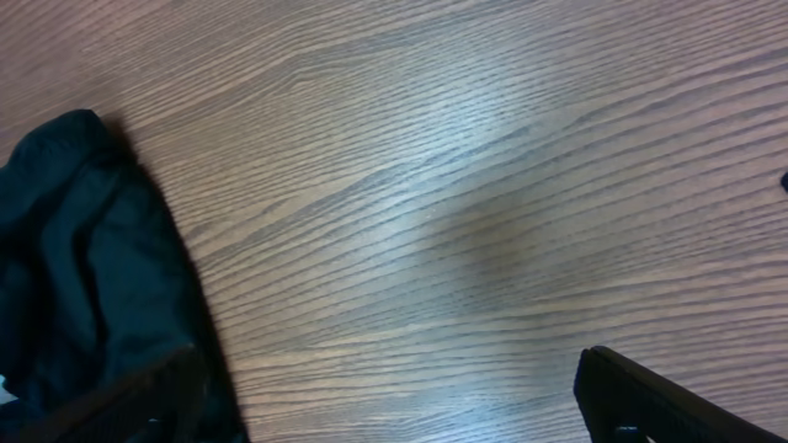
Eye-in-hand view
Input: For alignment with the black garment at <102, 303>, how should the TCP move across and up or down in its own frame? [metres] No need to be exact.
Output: 0.24 m left, 0.13 m down.
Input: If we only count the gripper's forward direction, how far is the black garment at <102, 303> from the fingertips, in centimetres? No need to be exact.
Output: 20 cm.
